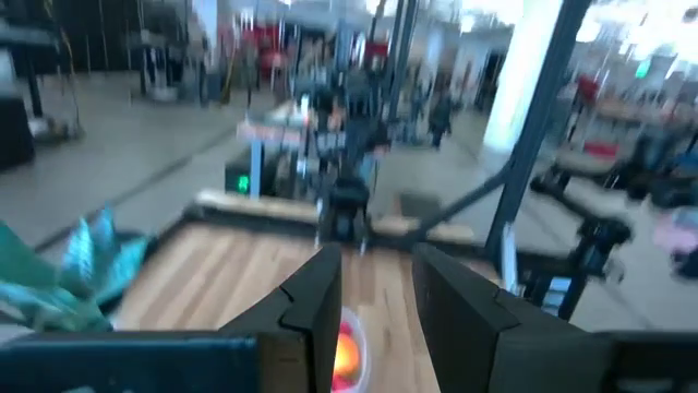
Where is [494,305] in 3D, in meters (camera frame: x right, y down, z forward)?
(0.027, 0.020, 0.067)

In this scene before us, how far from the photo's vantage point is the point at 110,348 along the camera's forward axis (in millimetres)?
34

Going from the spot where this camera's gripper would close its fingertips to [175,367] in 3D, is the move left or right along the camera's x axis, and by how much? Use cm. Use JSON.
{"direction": "left", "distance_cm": 2.8}

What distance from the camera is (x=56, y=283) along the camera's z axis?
0.37m

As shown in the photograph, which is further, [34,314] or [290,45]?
[290,45]

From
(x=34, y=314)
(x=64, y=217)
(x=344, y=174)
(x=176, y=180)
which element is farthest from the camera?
(x=176, y=180)

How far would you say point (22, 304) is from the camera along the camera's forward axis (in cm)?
29.5

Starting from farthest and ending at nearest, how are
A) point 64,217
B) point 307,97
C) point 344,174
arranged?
point 64,217, point 307,97, point 344,174

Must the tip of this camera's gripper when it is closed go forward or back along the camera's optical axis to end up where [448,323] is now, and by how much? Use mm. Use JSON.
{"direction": "back", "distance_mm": 31}

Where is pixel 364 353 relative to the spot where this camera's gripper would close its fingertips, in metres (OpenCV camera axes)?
(0.007, 0.186, 0.362)

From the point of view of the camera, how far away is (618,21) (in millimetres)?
4054

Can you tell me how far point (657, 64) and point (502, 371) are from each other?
565.2 cm

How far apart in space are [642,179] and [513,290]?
14.32 inches

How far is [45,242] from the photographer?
2070 millimetres

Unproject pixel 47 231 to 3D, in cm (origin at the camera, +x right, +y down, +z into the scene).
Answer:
(-189.6, 20.1, 217.6)

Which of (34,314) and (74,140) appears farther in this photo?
(74,140)

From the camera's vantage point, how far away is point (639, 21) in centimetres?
401.8

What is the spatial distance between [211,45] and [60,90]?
73.05 inches

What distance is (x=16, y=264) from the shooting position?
361 millimetres

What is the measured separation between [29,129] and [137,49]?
7.172 ft

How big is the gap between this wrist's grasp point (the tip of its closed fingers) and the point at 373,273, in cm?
64.0

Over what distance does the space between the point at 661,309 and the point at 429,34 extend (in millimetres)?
3668

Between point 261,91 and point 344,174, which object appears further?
point 261,91

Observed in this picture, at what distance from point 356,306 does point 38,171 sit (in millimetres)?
3448

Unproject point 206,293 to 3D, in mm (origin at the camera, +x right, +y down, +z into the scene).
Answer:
(-250, 161, 605)

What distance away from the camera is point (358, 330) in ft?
1.65

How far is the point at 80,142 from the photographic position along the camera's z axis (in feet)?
11.69
